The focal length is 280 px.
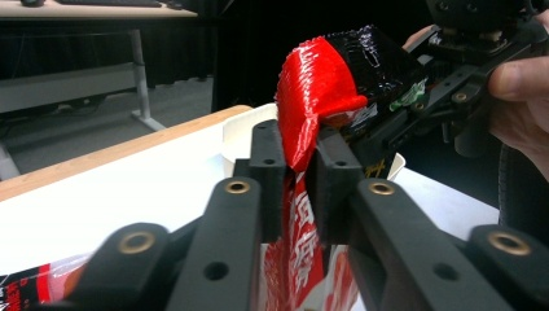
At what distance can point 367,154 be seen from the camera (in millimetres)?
164

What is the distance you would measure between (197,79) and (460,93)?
2716 millimetres

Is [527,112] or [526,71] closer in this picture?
[526,71]

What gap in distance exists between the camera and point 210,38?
2514 millimetres

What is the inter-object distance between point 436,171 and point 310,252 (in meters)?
0.573

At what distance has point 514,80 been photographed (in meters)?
0.158

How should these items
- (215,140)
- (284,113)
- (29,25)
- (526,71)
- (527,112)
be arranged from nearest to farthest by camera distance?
(284,113)
(526,71)
(527,112)
(215,140)
(29,25)

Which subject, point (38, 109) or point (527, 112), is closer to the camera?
point (527, 112)

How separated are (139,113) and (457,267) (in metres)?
2.108

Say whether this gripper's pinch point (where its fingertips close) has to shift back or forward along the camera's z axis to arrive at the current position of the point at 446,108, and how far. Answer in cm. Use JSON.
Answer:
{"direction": "forward", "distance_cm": 5.7}

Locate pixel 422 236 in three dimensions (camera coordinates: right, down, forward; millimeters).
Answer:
(32, 17, 60)

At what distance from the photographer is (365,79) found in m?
0.123

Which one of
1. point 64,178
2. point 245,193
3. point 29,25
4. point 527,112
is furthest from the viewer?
point 29,25

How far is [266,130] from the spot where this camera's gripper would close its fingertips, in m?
0.013

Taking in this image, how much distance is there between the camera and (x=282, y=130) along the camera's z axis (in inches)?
4.35

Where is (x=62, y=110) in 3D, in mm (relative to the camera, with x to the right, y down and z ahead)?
(-1426, -304, 1878)

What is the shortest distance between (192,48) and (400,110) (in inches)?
101.14

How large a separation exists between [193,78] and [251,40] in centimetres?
137.2

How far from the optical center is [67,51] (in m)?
1.680

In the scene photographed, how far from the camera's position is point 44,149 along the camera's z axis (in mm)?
1514

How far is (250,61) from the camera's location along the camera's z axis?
1.413 meters

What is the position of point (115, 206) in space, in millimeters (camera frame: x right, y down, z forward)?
(-207, 66, 365)

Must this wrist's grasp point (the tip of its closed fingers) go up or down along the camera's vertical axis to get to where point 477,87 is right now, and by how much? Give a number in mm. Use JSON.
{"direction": "up", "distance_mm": 36}

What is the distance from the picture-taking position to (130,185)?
401 mm

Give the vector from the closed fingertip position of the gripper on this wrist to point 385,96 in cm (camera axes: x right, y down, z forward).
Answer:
(4.6, -2.2, 2.0)

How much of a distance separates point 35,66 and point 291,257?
208.9 cm

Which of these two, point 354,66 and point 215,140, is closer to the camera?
point 354,66
